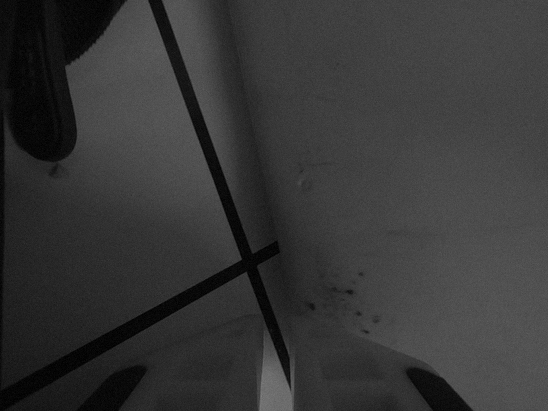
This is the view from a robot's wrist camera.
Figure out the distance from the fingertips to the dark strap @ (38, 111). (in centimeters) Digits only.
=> 7.9
